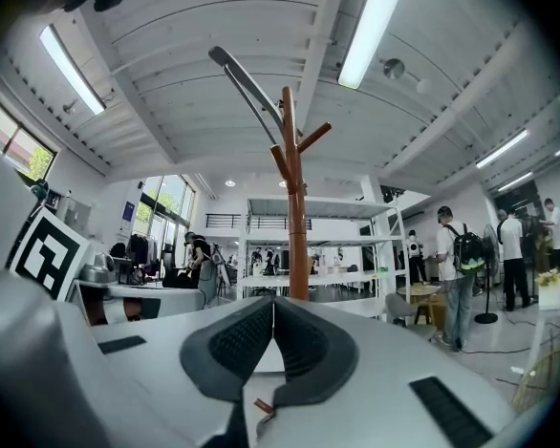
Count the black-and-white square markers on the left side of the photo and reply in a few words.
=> Just one marker
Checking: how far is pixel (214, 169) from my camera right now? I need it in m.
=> approximately 2.18 m
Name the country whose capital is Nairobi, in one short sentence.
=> Nairobi is the capital of Kenya.
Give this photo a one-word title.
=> Workshop
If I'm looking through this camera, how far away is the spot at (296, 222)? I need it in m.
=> approximately 0.25 m
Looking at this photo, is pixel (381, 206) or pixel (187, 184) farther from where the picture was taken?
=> pixel (187, 184)
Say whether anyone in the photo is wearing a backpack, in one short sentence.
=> Yes, a person on the right is wearing a backpack.
